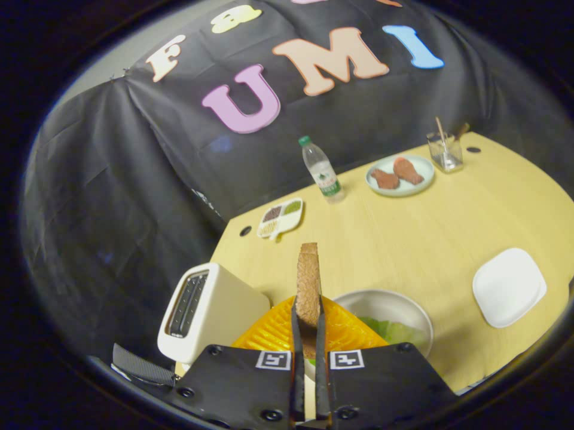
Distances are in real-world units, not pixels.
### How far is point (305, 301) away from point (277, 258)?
Around 38.1 cm

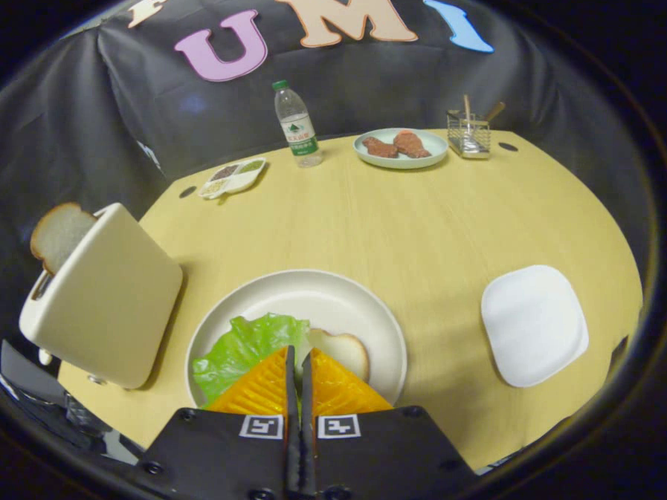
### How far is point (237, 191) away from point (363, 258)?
Around 34.0 cm

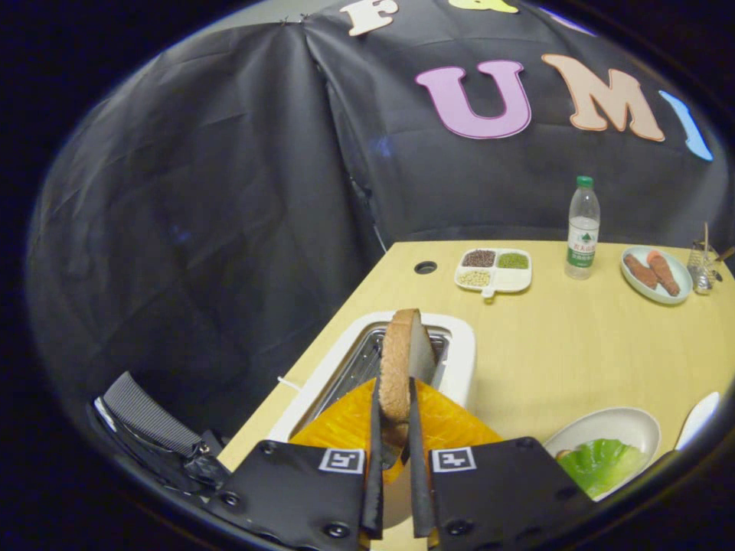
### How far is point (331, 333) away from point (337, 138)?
Around 67.7 cm

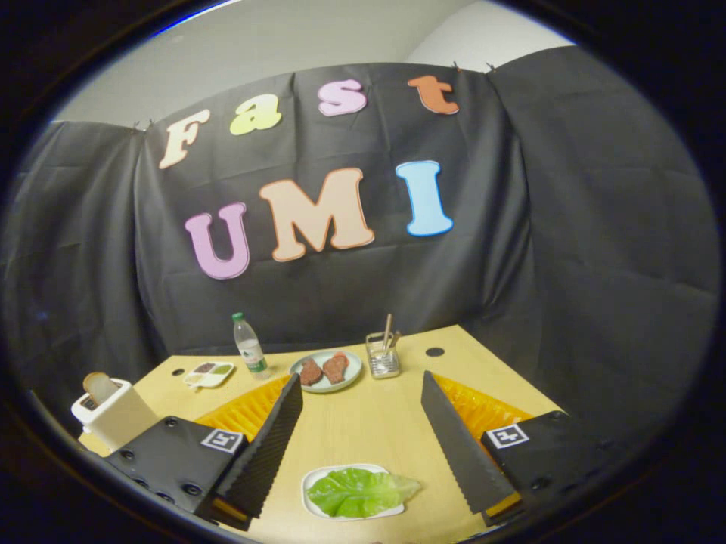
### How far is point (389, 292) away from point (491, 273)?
Around 40.4 cm

